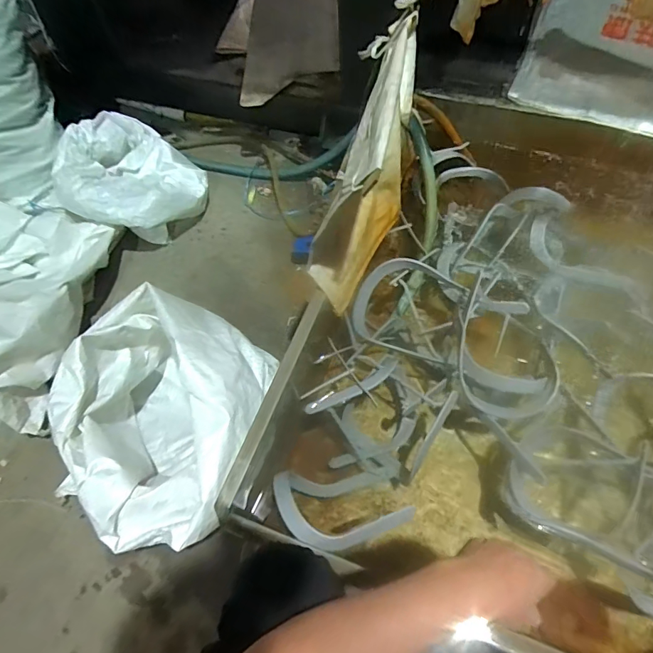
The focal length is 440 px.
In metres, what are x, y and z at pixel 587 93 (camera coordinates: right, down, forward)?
(0.506, -0.452, 0.855)

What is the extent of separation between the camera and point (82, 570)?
758 mm

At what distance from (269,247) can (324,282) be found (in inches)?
17.92

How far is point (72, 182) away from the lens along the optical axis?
0.93 meters

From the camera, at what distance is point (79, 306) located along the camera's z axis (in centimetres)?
89.5

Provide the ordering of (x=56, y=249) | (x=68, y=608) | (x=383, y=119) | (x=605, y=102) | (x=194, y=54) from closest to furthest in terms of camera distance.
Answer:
(x=383, y=119) < (x=68, y=608) < (x=605, y=102) < (x=56, y=249) < (x=194, y=54)

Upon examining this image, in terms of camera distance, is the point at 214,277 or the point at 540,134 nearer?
the point at 540,134

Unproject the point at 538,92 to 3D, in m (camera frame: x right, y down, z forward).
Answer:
(0.412, -0.457, 0.859)

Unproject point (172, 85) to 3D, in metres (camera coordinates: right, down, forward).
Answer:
(-0.429, -0.671, 1.229)

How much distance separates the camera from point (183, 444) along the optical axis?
32.77 inches

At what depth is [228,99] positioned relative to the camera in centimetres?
120.6

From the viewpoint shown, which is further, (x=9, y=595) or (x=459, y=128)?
(x=459, y=128)

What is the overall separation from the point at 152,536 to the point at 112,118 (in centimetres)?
93.0

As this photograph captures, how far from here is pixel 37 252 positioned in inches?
39.95

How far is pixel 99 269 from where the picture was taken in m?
1.00

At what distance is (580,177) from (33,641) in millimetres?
1293

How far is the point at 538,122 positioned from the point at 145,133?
89.5 cm

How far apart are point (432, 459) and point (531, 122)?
0.70 metres

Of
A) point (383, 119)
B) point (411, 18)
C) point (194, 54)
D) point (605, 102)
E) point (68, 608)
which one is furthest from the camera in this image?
point (194, 54)

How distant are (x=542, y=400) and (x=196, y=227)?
866 millimetres

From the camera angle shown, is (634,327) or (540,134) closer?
(634,327)

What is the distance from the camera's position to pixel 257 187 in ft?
3.77

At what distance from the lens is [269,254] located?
3.642 ft
